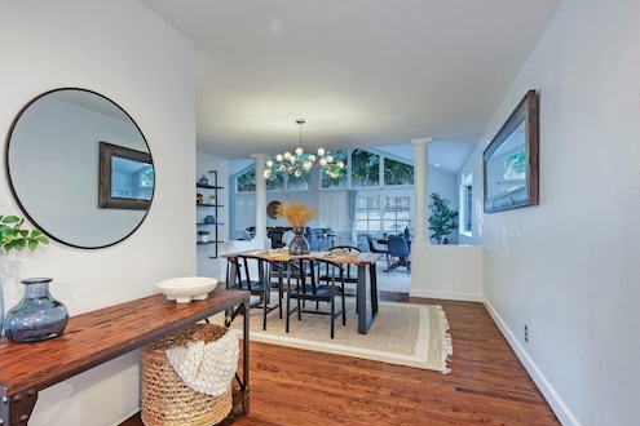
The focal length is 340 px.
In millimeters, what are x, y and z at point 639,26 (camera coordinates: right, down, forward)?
(1142, -674, 1373)

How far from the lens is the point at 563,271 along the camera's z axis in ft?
6.71

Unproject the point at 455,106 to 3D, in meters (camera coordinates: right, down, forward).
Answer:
(1.46, -1.17, 3.94)

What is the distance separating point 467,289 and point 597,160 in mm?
3649

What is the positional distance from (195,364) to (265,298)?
78.9 inches

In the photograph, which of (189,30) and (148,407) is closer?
(148,407)

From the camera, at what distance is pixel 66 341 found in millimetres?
1120

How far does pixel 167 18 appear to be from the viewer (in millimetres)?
2044

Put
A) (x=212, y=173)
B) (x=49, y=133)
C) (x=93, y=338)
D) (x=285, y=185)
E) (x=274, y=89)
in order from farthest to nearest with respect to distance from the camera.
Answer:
(x=285, y=185), (x=212, y=173), (x=274, y=89), (x=49, y=133), (x=93, y=338)

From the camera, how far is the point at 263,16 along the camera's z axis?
2076 millimetres

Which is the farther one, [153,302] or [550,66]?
[550,66]

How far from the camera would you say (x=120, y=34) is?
5.73 ft

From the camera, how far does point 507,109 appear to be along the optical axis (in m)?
3.53

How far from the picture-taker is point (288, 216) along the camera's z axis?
12.3ft

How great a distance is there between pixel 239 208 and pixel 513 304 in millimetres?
9023

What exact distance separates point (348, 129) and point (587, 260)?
3.46 meters

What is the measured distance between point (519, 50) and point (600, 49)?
1163 millimetres

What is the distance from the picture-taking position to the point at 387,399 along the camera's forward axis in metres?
2.17

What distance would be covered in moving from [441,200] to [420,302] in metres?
4.85

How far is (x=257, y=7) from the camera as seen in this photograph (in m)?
1.98

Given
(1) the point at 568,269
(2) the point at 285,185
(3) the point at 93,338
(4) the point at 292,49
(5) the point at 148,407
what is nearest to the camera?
(3) the point at 93,338

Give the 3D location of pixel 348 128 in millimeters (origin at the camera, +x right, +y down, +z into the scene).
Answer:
(357, -1151, 4723)

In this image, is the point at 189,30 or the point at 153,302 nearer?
the point at 153,302
